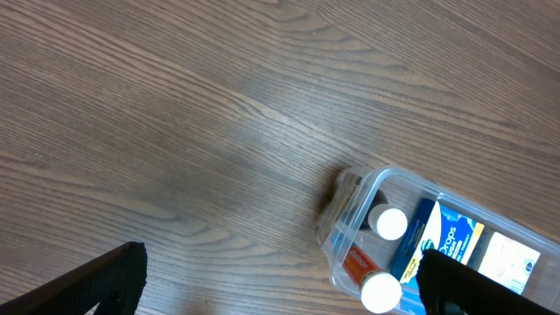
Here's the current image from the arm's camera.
Distance from the claw tips to the container @ (x=351, y=206) is estimated at 9 inches.
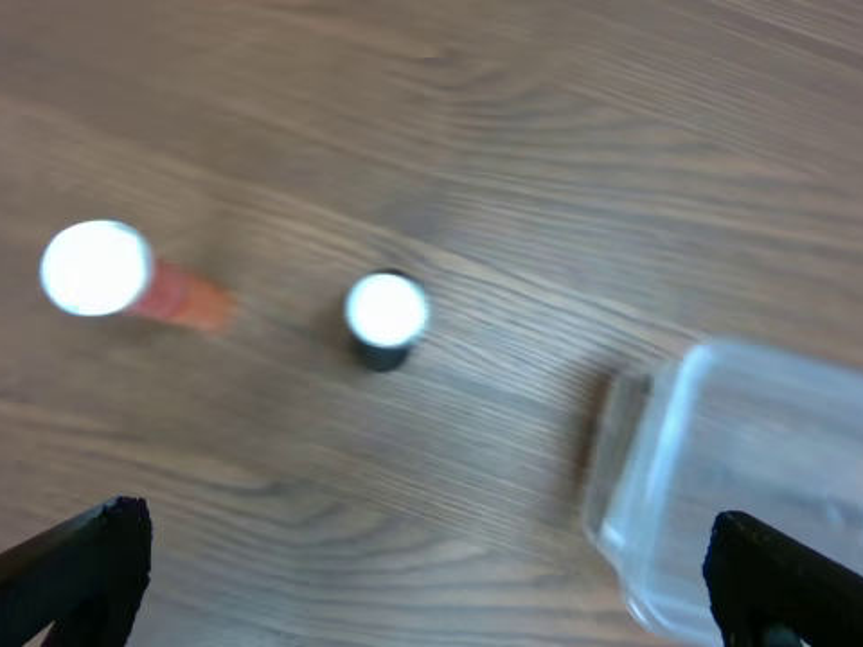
Distance from the claw tips to the orange bottle @ (x=146, y=290) is estimated at 7 inches.
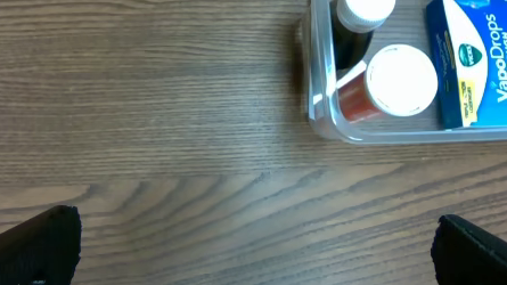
Distance from the claw tips to the blue box @ (x=491, y=59) is estimated at 11 inches.
